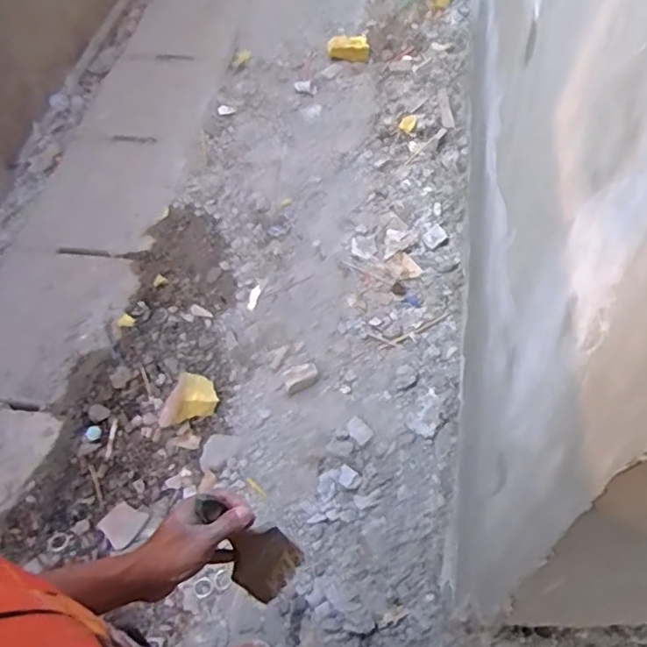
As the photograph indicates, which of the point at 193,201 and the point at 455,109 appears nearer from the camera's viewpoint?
the point at 193,201

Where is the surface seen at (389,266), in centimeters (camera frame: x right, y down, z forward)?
(22.0, -18.8, 205.8)

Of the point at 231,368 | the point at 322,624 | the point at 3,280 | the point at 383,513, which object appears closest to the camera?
the point at 322,624

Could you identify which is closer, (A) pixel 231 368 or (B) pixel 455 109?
(A) pixel 231 368

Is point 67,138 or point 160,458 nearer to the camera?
point 160,458

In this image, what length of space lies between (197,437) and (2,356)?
694 millimetres

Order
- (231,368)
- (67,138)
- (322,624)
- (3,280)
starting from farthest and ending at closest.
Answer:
(67,138) → (3,280) → (231,368) → (322,624)

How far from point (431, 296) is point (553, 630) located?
1127 mm

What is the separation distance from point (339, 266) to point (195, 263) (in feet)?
1.614

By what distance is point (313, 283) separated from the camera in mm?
2012

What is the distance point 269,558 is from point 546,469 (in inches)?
12.79

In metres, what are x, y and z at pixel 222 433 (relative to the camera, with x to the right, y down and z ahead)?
(-0.276, 0.300, 1.693)

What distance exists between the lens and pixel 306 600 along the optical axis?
140.9 centimetres

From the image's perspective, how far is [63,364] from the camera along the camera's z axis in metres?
1.859

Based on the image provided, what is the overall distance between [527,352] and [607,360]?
1.083 feet

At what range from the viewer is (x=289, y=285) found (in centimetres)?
201.9

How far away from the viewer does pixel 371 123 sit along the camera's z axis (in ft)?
8.464

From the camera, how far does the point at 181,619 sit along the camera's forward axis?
1395mm

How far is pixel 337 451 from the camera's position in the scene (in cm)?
164.0

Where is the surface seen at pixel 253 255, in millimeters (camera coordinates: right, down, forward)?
(-240, -234, 2140)

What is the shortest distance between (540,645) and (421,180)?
68.06 inches

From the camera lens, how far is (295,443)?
1.662 meters

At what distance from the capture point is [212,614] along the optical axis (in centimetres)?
139.9
